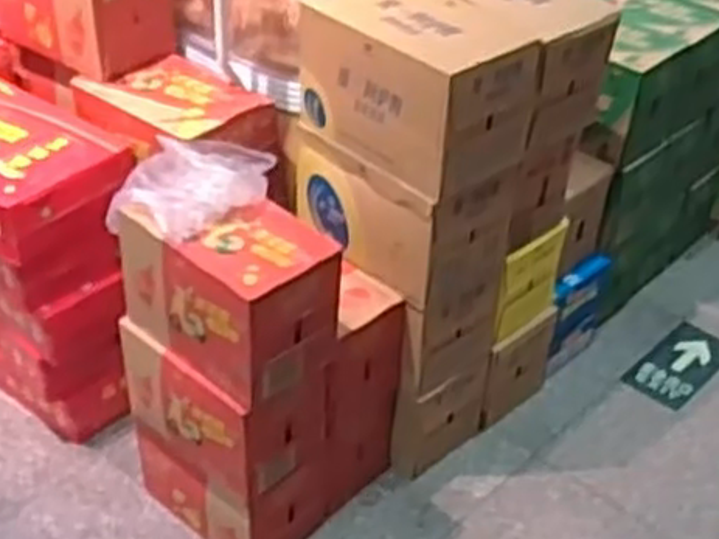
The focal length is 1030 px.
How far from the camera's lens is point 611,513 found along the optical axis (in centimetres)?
204.2

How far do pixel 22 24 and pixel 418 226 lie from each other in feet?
3.029

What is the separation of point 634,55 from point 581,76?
421 millimetres

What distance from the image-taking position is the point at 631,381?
235.3 cm

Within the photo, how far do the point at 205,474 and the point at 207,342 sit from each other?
326mm

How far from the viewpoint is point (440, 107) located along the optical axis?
155.8 centimetres

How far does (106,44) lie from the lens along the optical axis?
6.285 ft

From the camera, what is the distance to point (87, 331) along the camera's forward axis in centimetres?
196.4

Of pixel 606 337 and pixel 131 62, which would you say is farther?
pixel 606 337

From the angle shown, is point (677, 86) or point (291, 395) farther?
point (677, 86)

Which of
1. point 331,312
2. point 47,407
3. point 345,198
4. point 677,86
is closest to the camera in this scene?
point 331,312

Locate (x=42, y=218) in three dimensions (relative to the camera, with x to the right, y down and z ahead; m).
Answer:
(-0.541, -0.085, 1.741)

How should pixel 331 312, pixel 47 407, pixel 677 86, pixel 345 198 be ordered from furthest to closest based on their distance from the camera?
pixel 677 86 → pixel 47 407 → pixel 345 198 → pixel 331 312

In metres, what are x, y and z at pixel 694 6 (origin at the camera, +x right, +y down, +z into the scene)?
(0.778, -0.606, 2.446)

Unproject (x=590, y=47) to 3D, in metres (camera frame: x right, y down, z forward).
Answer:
(0.393, -0.376, 1.785)

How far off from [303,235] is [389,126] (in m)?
0.241

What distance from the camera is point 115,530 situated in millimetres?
1893

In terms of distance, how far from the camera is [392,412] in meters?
1.974

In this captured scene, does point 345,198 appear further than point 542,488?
No

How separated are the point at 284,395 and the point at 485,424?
2.262 ft

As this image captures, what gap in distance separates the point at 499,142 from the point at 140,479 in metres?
0.944

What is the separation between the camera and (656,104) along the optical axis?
2.215 m

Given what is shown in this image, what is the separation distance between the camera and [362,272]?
1.846 meters
